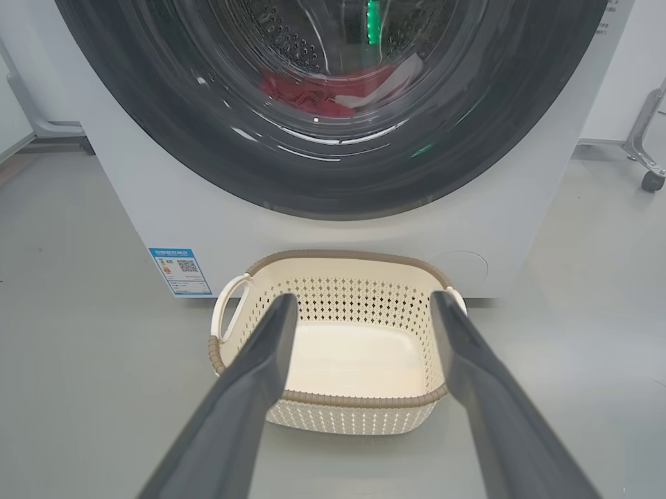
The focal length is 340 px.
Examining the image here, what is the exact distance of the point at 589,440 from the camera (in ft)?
1.299

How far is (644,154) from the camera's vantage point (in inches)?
35.36

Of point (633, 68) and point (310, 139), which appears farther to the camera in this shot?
point (633, 68)

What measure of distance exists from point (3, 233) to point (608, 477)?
3.834ft

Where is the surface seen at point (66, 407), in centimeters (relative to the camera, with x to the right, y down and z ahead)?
(-36.0, 21.5, 46.3)

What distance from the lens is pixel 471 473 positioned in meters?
0.379

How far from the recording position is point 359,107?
1.271 feet

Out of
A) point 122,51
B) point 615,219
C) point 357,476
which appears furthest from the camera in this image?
point 615,219

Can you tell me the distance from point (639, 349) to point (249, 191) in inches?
25.45

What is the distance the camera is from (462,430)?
0.417m

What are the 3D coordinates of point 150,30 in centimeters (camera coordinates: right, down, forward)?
(-16.4, -19.7, 32.0)

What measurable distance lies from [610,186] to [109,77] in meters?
1.138

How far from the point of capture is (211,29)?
353mm

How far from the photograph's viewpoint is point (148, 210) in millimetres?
462

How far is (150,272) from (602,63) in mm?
740

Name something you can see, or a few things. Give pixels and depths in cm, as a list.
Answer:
- blue sticker [180,271]: 53.2 cm
- washing machine [143,207]: 46.0 cm
- cream basket [345,400]: 31.1 cm
- wheeled frame leg [650,181]: 85.3 cm

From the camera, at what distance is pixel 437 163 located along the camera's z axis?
0.350m

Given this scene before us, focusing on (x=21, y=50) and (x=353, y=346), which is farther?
(x=21, y=50)
